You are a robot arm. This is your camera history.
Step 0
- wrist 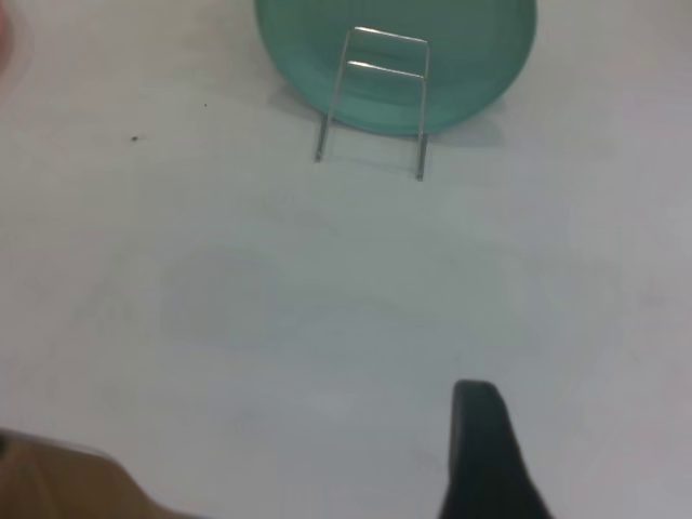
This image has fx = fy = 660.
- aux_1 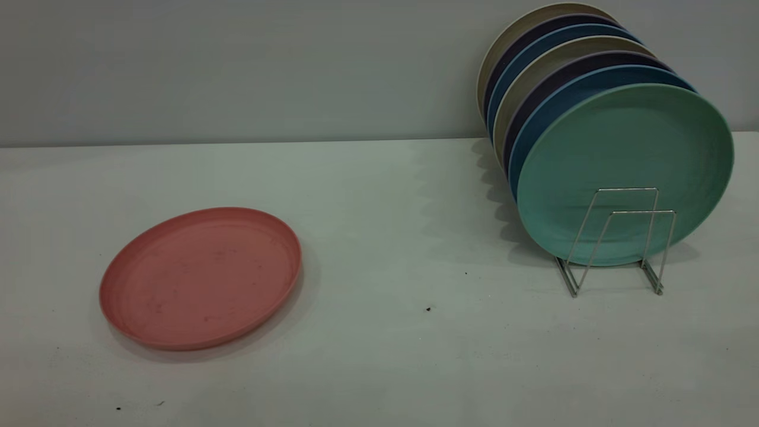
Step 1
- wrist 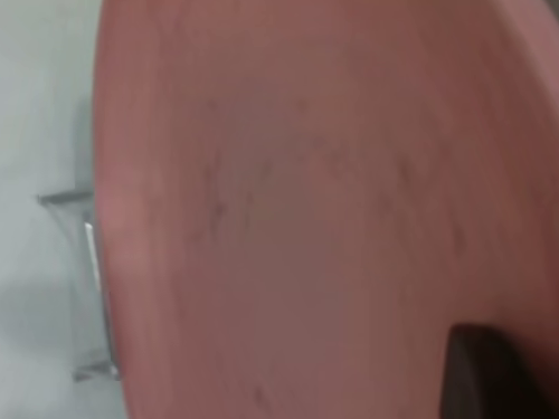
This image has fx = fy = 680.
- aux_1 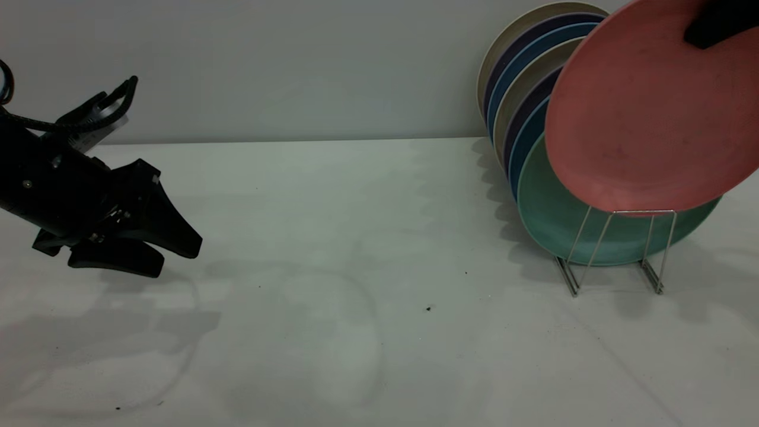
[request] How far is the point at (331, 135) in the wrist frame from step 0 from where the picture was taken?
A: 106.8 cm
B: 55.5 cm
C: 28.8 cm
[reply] B
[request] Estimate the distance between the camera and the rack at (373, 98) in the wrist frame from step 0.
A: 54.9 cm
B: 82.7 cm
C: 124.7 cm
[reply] A
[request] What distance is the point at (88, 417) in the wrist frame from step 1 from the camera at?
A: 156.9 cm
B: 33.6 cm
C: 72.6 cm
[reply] B
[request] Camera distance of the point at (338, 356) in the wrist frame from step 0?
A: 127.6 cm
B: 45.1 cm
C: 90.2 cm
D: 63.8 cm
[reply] B
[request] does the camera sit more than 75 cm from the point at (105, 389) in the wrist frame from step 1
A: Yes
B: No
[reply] B
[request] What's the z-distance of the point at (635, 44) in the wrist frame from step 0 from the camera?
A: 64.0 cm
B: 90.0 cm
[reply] A
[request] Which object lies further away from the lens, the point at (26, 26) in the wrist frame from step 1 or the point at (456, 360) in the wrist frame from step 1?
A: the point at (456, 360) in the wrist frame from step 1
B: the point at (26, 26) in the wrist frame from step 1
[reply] B
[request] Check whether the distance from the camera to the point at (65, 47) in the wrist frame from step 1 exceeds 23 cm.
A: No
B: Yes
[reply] B
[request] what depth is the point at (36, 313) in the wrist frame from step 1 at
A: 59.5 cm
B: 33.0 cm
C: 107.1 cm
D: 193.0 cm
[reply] B
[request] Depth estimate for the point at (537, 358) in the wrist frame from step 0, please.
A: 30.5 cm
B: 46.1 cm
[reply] B
